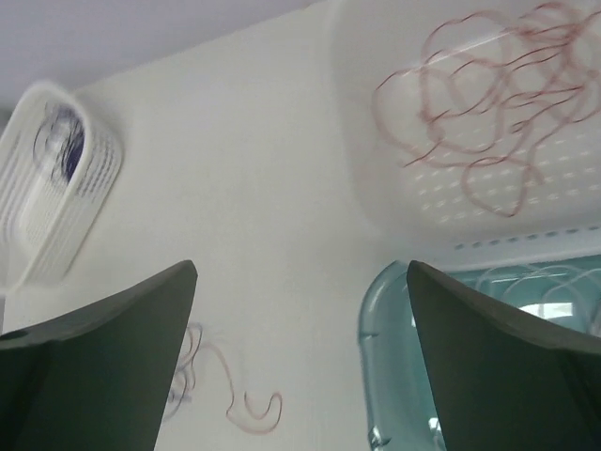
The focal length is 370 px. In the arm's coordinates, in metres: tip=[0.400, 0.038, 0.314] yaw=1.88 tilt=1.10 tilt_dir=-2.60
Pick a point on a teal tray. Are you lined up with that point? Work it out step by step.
Teal tray: pixel (560, 291)
Spot straight below the gripper: (396, 283)
Error right in the image ~ 0.147 m
Error up in the image ~ -0.008 m
Image right, in the arm's axes = (cos(yaw), sin(yaw)) = (cos(1.88), sin(1.88)) = (-0.304, 0.953)
Image up, in the arm's axes = (-sin(yaw), cos(yaw)) = (-0.953, -0.304)
Move = error right * image right + error up * image up = 0.147 * (-0.304, 0.953) + (-0.008) * (-0.953, -0.304) = (-0.037, 0.143) m
Goal = tip + move = (0.400, 0.038) + (-0.037, 0.143) = (0.363, 0.181) m
Distance to move = sqrt((-0.037)**2 + 0.143**2) = 0.148 m
Lined up (within 0.02 m)? 0.148 >= 0.02, so no
